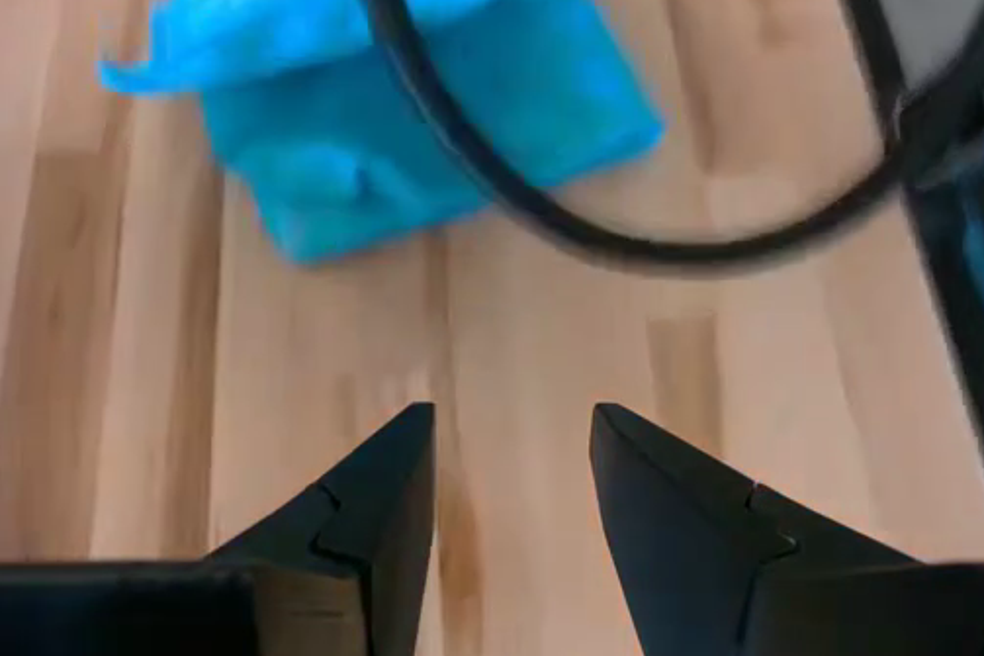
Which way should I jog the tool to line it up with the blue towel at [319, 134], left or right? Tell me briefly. left
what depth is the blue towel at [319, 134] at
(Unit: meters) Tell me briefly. 0.286 metres, roughly.
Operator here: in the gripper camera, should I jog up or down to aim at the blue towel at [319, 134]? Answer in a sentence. Shift up.
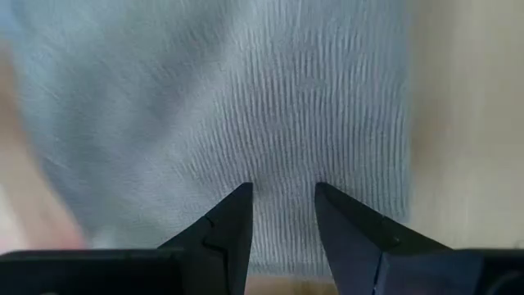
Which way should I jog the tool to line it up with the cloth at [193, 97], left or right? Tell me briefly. left
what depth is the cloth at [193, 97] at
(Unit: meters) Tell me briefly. 0.104 metres, roughly.
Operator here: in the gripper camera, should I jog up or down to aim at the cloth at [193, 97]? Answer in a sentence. Shift up.
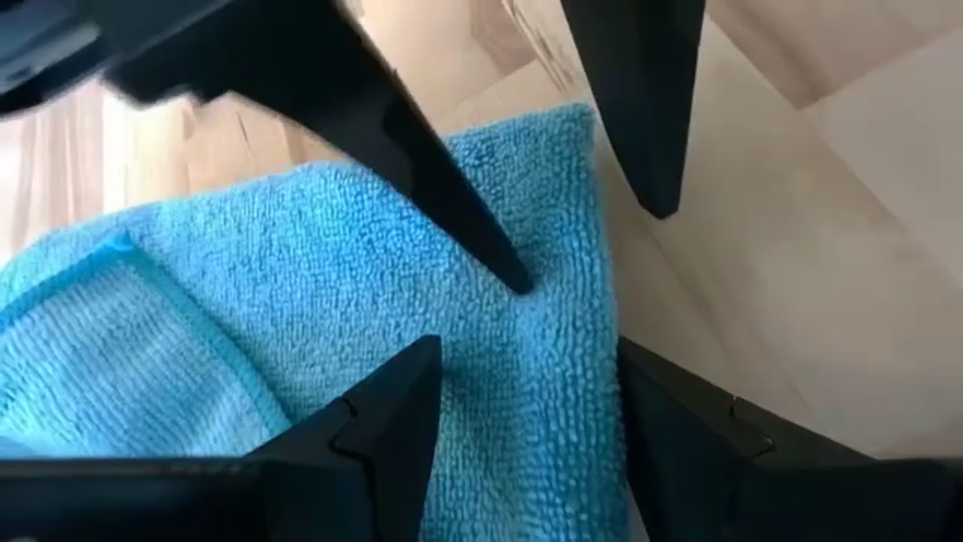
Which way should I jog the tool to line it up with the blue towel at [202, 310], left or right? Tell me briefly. left
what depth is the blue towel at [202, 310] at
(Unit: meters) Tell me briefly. 0.142 metres, roughly.
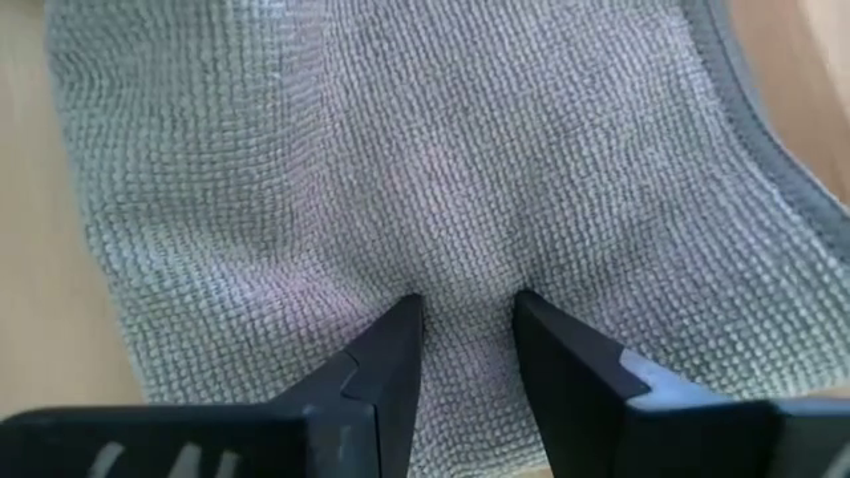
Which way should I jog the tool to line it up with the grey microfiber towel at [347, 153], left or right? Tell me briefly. left
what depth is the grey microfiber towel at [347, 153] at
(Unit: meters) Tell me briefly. 0.099 metres, roughly.
